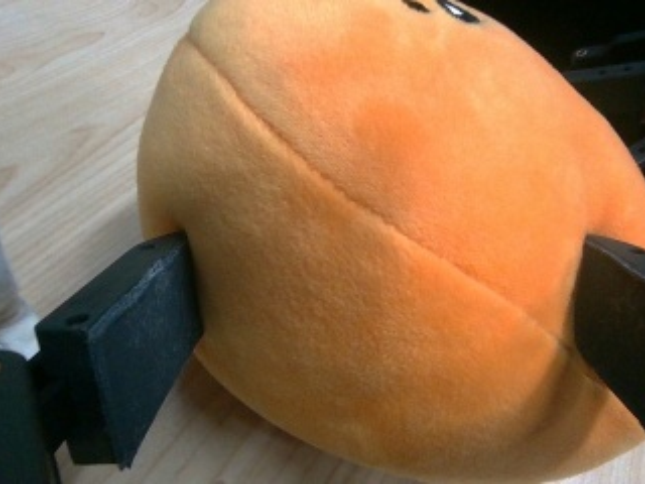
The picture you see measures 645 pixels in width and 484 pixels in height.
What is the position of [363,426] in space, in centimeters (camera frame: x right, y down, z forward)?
(0.8, 3.5, 8.2)

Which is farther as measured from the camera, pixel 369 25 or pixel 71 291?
pixel 71 291

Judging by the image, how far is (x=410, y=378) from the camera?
7.7 centimetres

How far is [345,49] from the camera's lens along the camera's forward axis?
7.8cm

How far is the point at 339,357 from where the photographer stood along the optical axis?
0.079m

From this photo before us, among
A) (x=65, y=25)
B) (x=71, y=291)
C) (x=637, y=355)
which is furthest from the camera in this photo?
(x=65, y=25)

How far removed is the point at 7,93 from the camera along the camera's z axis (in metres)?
0.201

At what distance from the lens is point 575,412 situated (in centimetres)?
8.4

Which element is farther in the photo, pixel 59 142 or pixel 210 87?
pixel 59 142

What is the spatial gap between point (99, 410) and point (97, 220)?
0.121 metres

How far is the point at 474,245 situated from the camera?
0.078 metres

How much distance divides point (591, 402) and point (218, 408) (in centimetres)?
10.0

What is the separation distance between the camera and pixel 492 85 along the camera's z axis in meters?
0.081

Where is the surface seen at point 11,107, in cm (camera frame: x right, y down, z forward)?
(-13.5, -5.9, 19.6)

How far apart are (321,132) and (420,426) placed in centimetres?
5.6

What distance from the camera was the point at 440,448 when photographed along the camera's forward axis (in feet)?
0.266

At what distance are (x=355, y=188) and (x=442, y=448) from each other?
0.051 metres
